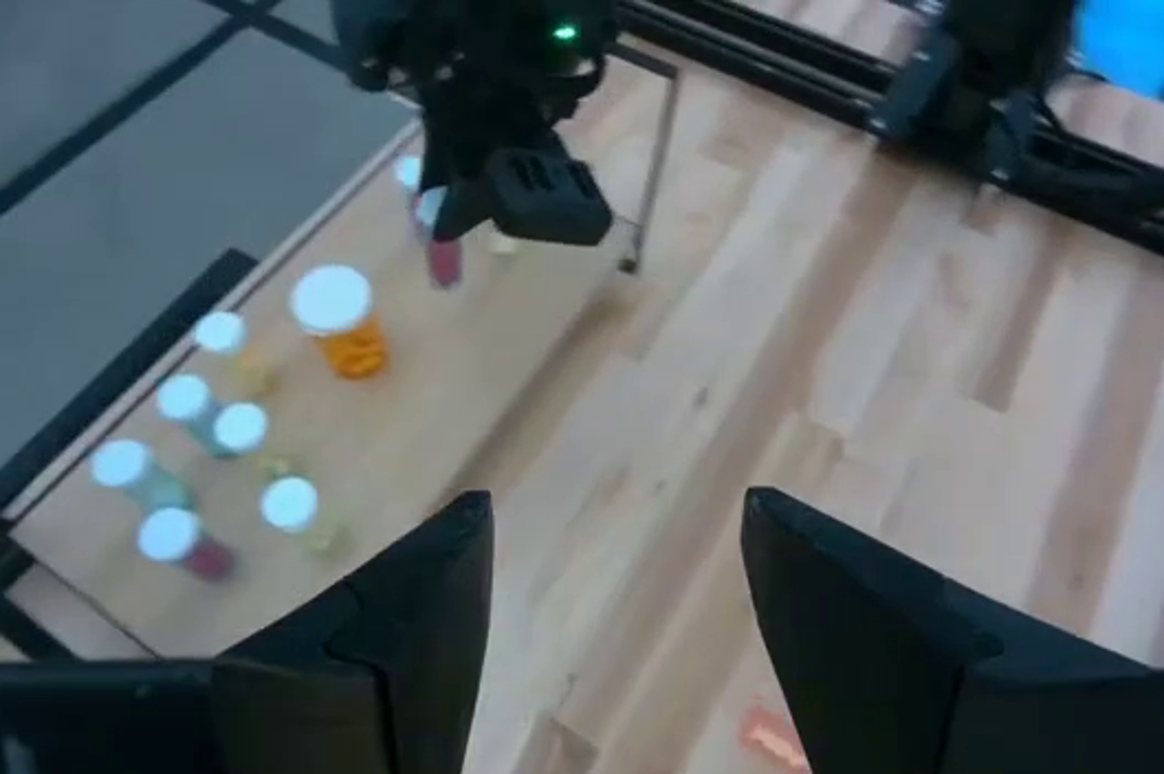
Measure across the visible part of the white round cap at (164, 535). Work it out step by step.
Physical span: about 3.0 cm
Endpoints: (139, 535), (199, 535)
Span in pixels = 199 - 139 = 60 px
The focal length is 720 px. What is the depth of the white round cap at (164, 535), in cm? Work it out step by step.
Distance = focal length * physical span / span in pixels = 720 * 3.0 / 60 = 36.0 cm
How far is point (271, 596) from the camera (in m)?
0.40
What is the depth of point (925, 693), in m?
0.06
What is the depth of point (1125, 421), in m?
0.51
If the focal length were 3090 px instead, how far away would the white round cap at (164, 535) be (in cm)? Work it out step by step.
Distance = focal length * physical span / span in pixels = 3090 * 3.0 / 60 = 154.5 cm
